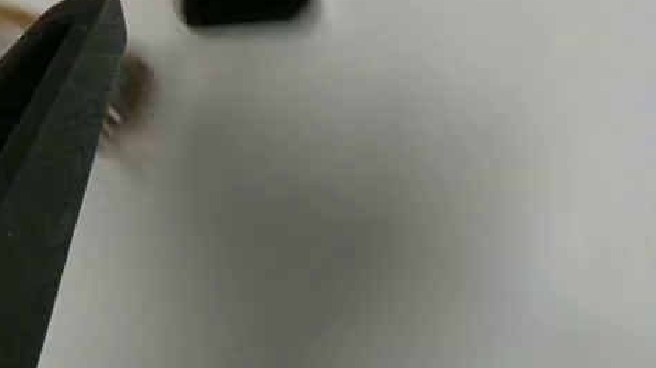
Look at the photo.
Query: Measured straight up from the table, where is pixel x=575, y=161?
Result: 0 millimeters.
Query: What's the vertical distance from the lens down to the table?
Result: 338 millimeters.
